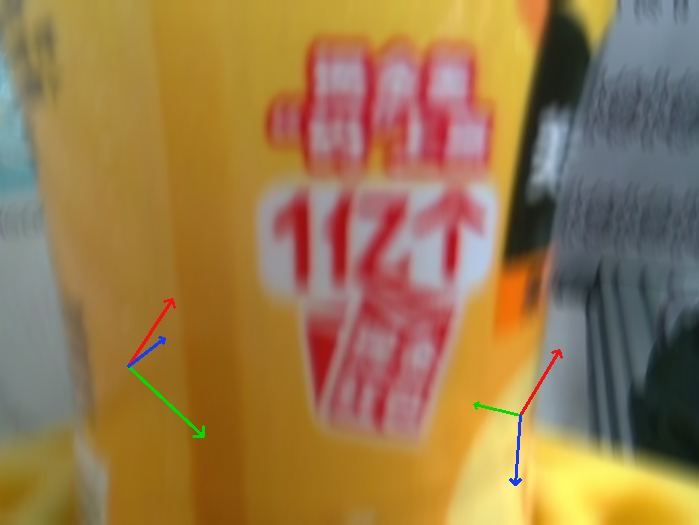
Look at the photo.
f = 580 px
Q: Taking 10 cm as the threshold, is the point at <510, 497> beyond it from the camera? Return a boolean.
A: false
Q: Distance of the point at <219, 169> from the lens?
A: 5.2 cm
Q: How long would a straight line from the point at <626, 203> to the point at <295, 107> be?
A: 71.9 cm
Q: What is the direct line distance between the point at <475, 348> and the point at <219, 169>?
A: 3.1 cm
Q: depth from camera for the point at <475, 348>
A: 6.0 cm
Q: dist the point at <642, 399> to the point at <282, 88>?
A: 53.8 cm
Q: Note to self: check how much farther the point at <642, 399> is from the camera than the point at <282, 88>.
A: 45.8 cm
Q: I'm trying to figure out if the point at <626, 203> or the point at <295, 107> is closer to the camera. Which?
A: the point at <295, 107>
